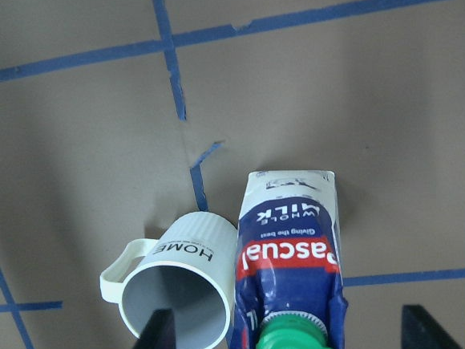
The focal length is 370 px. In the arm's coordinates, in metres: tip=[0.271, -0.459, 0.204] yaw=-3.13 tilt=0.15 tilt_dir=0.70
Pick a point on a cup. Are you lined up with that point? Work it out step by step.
Cup: at (184, 265)
Where the gripper would land: (289, 259)
Offset right in the picture ~ -0.082 m
Offset up in the picture ~ -0.031 m
Picture right, in the arm's axes = (cos(yaw), sin(yaw)) = (cos(-3.13), sin(-3.13)) = (-1.000, -0.012)
Picture up, in the arm's axes = (-sin(yaw), cos(yaw)) = (0.012, -1.000)
Move = offset right * picture right + offset up * picture up = -0.082 * (-1.000, -0.012) + (-0.031) * (0.012, -1.000) = (0.082, 0.032) m
New position = tip + move = (0.271, -0.459) + (0.082, 0.032) = (0.353, -0.427) m
Length of the move = sqrt(0.082**2 + 0.032**2) = 0.088 m
Lined up (within 0.02 m)? 0.088 >= 0.02, so no
